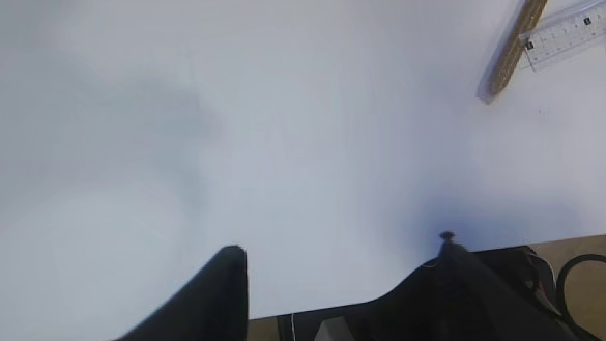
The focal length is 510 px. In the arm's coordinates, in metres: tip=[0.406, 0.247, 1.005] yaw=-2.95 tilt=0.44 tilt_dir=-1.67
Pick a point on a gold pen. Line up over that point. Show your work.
Gold pen: pixel (528, 19)
Going straight down, the gripper lands at: (289, 210)
Offset right in the image ≈ 0.174 m
Offset up in the image ≈ 0.142 m
Image right, in the arm's axes = (cos(yaw), sin(yaw)) = (cos(-2.95), sin(-2.95)) = (-0.982, -0.190)
Image up, in the arm's axes = (-sin(yaw), cos(yaw)) = (0.190, -0.982)
Move = offset right × image right + offset up × image up = 0.174 × (-0.982, -0.190) + 0.142 × (0.190, -0.982) = (-0.144, -0.173) m
Target = tip + move = (0.406, 0.247) + (-0.144, -0.173) = (0.262, 0.074) m
Length of the move = √((-0.144)² + (-0.173)²) = 0.225 m
Lined up to begin with (within 0.02 m)? 0.225 ≥ 0.02, so no
